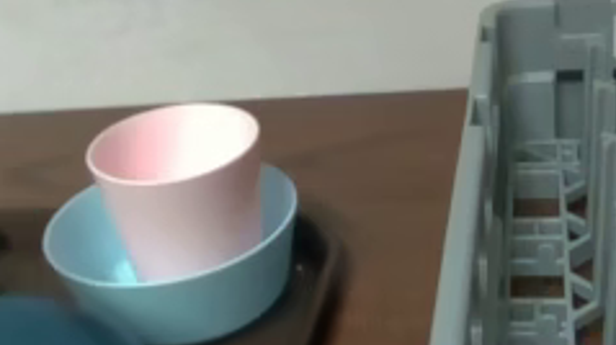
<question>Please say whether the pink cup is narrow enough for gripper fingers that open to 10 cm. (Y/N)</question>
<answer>Y.</answer>
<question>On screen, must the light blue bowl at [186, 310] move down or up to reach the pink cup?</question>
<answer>Up.</answer>
